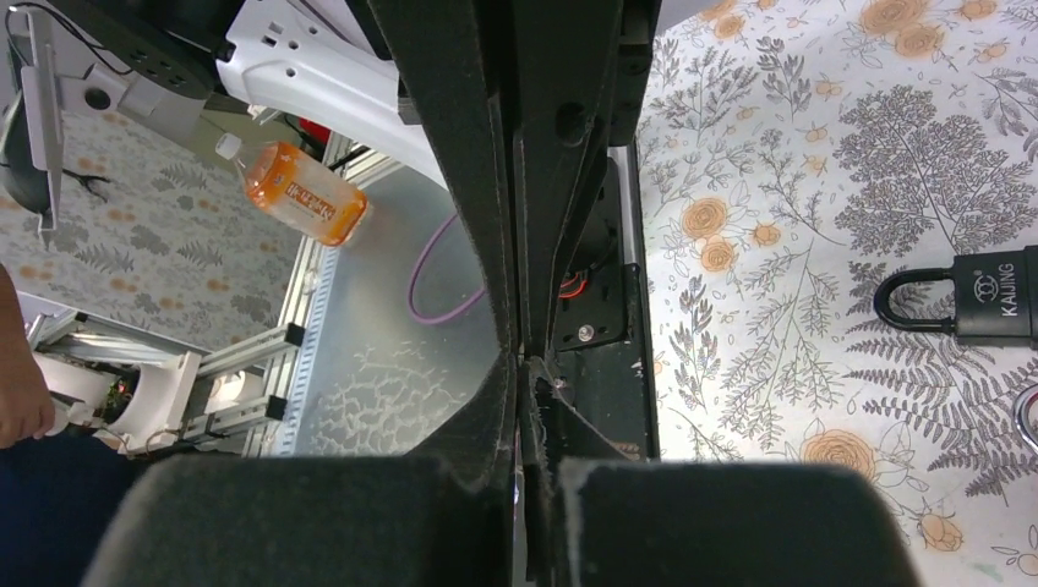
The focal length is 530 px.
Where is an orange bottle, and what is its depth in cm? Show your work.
Location: (293, 188)
Opposite edges: (268, 213), (306, 154)
Apparent size = √((306 − 268)² + (213 − 154)²) = 70 px
Actual size ≈ 9.3 cm
Distance = focal length × actual size ÷ apparent size = 530 × 9.3 ÷ 70 = 70.4 cm
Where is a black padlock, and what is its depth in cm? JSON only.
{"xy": [993, 321], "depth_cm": 28.6}
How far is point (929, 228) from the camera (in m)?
0.345
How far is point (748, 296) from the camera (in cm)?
39.7
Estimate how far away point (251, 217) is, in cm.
213.1
